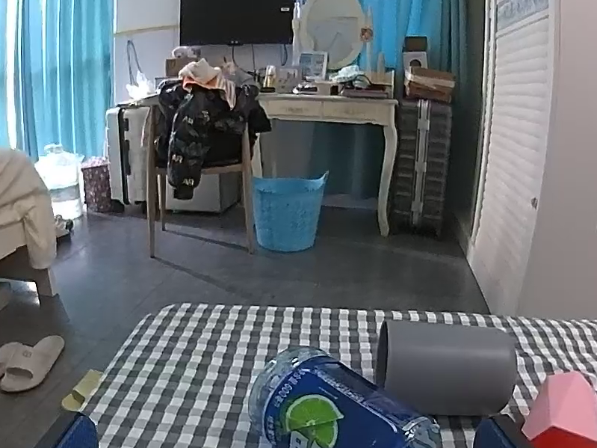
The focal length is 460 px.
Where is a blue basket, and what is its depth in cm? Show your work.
Location: (286, 204)
Edge pixels: (254, 212), (319, 212)
Size in pixels = 319 - 254 = 65 px
True size ≈ 29.1 cm
Distance from the camera = focal length * true size / size in pixels = 460 * 29.1 / 65 = 205.9 cm
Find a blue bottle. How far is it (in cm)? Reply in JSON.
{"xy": [365, 447], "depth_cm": 23.1}
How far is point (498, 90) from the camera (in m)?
1.587
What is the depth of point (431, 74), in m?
2.028
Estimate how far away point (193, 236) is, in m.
2.252
